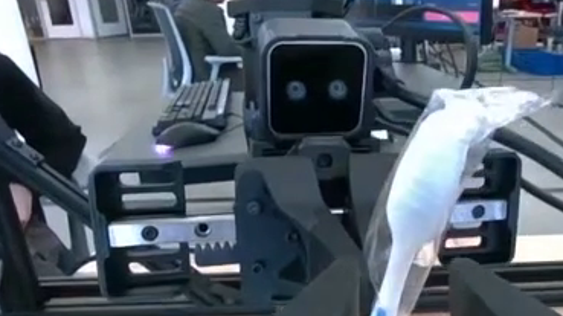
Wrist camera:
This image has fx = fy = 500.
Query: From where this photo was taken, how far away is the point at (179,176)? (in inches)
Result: 8.3
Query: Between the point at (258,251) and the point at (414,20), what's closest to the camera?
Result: point at (258,251)
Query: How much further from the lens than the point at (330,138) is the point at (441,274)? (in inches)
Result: 15.1
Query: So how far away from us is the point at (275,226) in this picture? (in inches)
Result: 7.5
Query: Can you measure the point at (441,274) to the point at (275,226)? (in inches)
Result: 18.7
